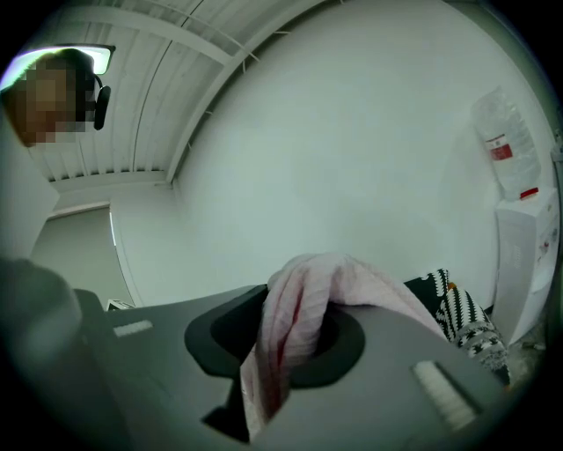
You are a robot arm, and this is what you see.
By my estimate, the spot at (234, 160) is 117 cm from the camera.
By my estimate, the spot at (399, 250) is 63 cm from the camera.
By my estimate, the spot at (332, 192) is 80 cm from the camera.
By my estimate, the spot at (354, 225) is 77 cm from the camera.
By my estimate, the spot at (277, 259) is 112 cm from the camera.
By my estimate, the spot at (168, 232) is 178 cm from the camera.
In camera coordinates, the spot at (313, 205) has a depth of 89 cm.
